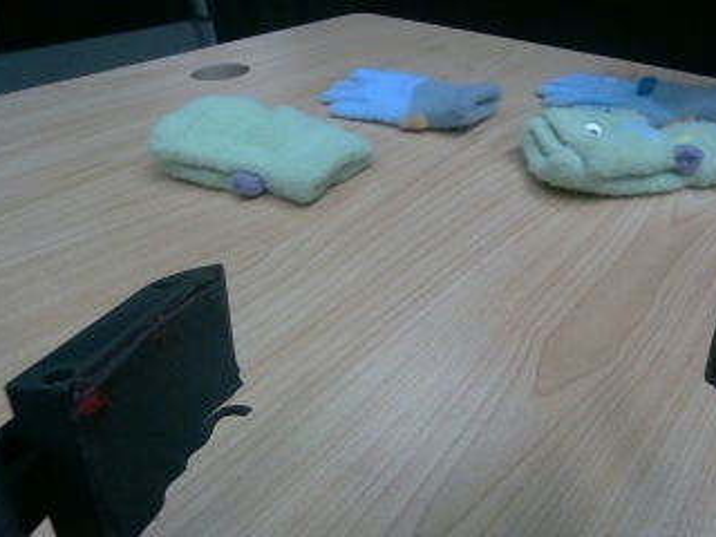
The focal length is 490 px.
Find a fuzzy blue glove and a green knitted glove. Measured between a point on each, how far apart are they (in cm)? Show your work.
Fuzzy blue glove: at (410, 101), depth ≈ 32.6 cm
Green knitted glove: at (231, 144), depth ≈ 25.6 cm
Offset in the image plane ≈ 10.4 cm
Depth offset = 32.6 - 25.6 = 7.0 cm
Distance = √(offset in the image plane² + depth offset²) = √(10.4² + 7.0²) = 12.5 cm
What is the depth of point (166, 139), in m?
0.255
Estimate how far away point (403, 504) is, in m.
0.125
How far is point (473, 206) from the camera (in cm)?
24.2
